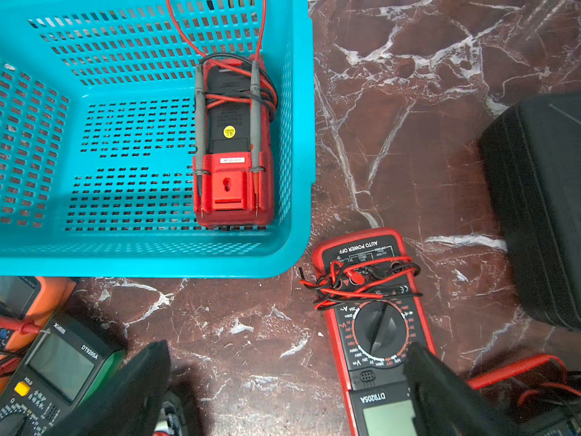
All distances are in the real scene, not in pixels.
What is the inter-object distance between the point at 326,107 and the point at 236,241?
0.622 ft

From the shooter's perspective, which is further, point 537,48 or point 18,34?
point 537,48

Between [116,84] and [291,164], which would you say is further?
[116,84]

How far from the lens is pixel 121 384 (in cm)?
7.1

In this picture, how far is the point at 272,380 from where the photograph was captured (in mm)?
250

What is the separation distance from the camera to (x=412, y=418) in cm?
20.6

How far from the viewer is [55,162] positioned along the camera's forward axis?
299mm

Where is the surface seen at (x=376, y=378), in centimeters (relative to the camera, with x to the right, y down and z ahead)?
(7.3, 12.9, 21.5)

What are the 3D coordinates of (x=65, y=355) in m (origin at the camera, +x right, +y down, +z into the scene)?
(-0.229, 0.130, 0.242)

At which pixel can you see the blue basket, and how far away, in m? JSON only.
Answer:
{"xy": [120, 260], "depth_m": 0.176}

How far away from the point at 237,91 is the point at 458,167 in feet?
0.834

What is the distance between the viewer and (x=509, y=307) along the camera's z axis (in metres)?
0.249

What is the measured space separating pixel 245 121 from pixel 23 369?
32.2 centimetres

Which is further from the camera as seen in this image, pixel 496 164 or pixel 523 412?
pixel 496 164

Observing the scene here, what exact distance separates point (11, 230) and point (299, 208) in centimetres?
32.7

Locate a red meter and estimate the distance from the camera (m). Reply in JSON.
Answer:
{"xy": [235, 151], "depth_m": 0.247}

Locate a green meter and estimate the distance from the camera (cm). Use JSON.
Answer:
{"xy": [60, 369], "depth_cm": 23.9}

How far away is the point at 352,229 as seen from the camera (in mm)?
275

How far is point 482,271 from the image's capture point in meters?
0.257

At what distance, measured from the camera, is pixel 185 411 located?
22.8cm
